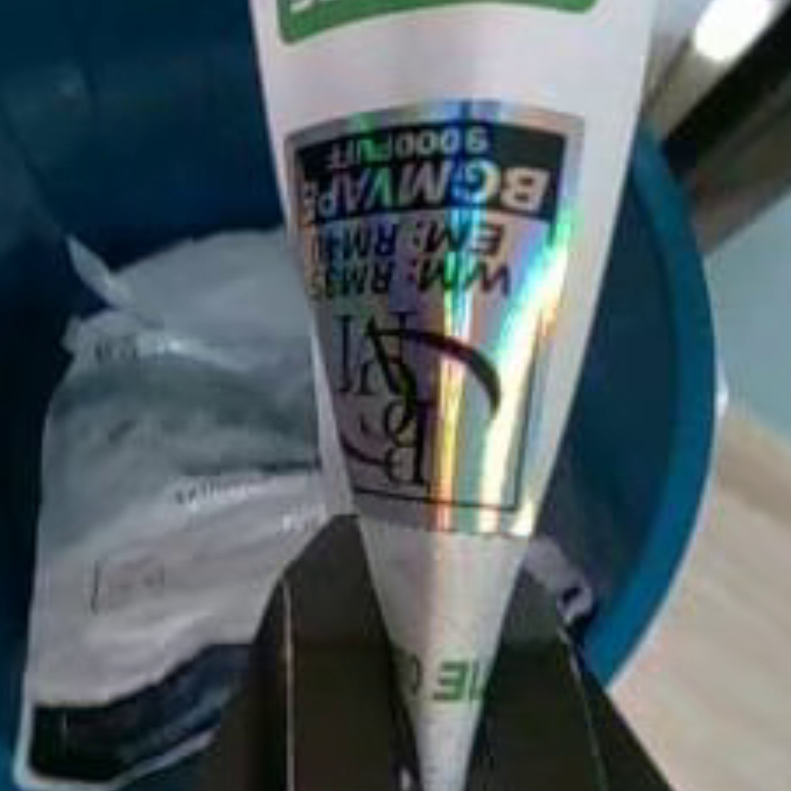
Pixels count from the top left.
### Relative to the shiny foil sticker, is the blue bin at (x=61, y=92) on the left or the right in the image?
left

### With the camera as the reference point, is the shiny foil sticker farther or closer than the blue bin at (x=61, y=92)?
closer

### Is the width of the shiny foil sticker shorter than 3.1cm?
Yes.

